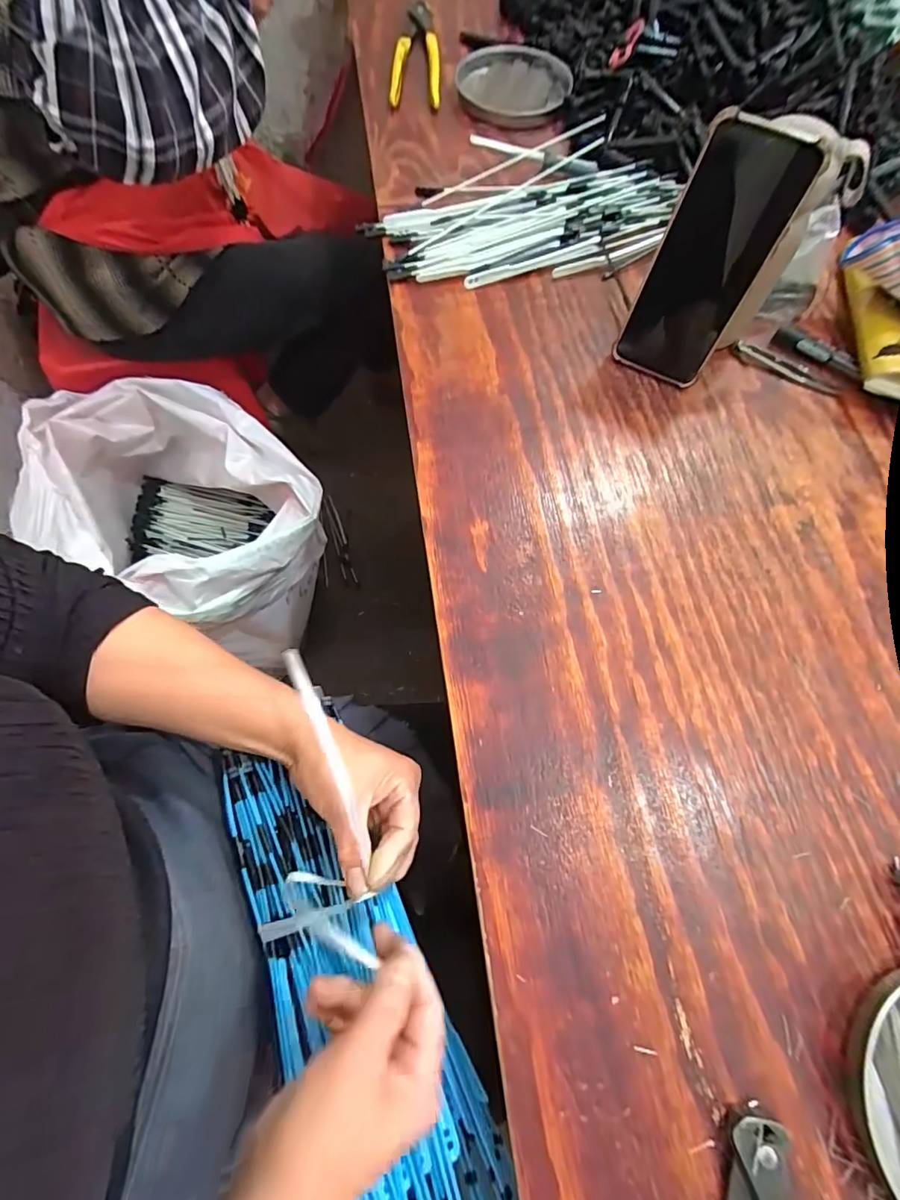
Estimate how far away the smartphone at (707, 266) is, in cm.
38.6
